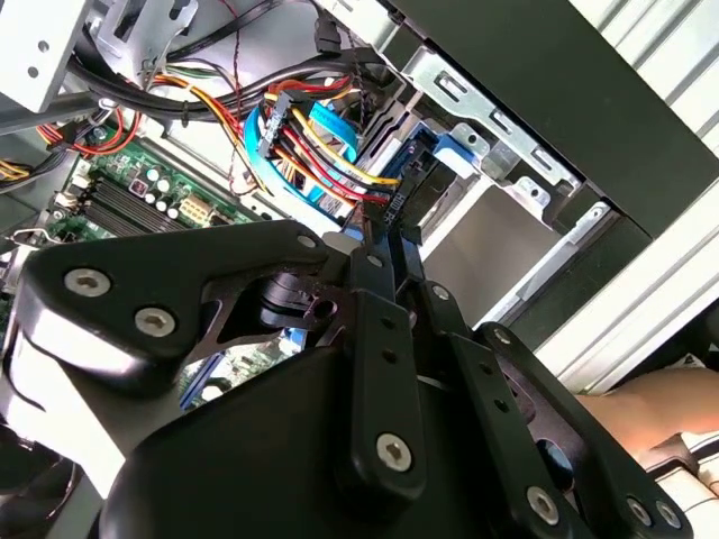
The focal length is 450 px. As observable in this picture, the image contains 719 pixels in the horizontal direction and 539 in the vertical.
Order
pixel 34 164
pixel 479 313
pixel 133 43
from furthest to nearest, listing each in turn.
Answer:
pixel 34 164, pixel 133 43, pixel 479 313

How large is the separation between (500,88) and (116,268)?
13.4cm

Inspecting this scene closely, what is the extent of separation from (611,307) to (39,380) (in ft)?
1.426

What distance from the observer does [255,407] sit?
69mm

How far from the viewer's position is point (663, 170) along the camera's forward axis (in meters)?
0.167

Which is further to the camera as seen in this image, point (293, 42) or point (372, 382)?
point (293, 42)

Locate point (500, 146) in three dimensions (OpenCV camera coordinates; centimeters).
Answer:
(5.9, -5.0, 18.2)

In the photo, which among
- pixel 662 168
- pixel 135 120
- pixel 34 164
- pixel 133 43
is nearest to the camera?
pixel 662 168

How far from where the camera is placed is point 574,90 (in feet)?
0.505

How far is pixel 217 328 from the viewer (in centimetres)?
9.8

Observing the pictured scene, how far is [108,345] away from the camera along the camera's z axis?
2.54 inches

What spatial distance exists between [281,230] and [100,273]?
0.045 m

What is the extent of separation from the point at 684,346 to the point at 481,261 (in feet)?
1.050

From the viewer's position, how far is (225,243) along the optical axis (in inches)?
3.78

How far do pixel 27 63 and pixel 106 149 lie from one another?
148mm

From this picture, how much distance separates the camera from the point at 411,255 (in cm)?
14.3

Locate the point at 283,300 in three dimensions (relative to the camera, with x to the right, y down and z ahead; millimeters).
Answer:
(-18, 8, 108)

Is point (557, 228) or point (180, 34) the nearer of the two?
point (557, 228)

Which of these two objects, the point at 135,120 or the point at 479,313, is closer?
the point at 479,313

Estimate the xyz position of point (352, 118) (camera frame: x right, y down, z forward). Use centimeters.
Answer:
(-0.4, -9.8, 29.2)

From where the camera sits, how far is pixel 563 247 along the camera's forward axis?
187mm

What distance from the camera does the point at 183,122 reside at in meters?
0.259

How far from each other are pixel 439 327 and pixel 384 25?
0.342 feet
